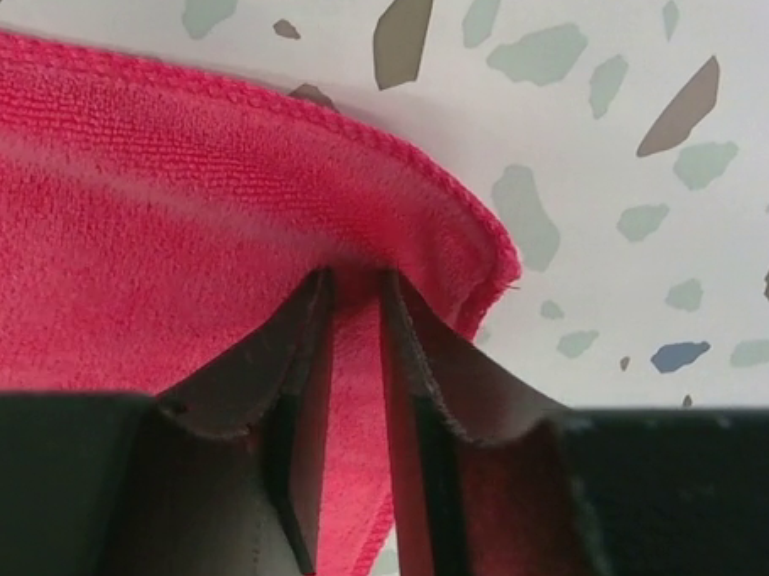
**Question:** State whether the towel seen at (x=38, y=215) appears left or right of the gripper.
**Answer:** left

